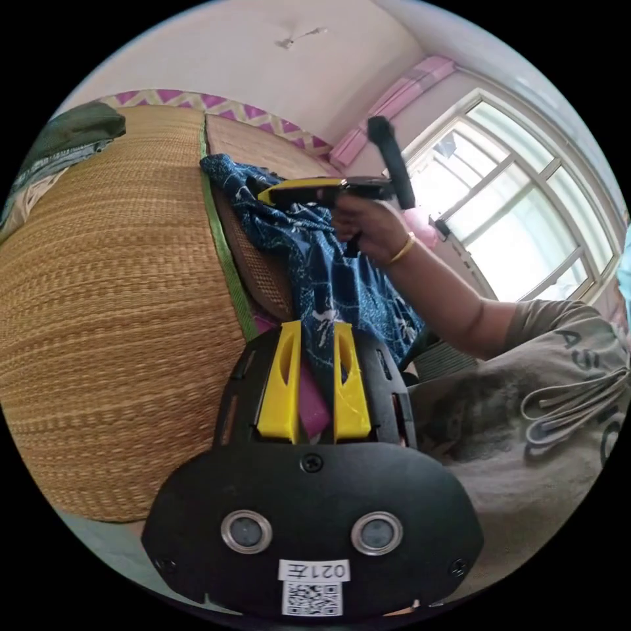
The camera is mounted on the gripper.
Given point (463, 257) and point (327, 160), return the one closer to the camera.

Point (463, 257) is in front.

Estimate the camera's range to point (455, 362). Give it in cm.

Estimated at 170 centimeters.

Please determine whether point (165, 293) is closer to the camera than point (352, 159).

yes

Which one is less deep in the scene, point (239, 342) or point (172, 400)?

The closer one is point (172, 400).

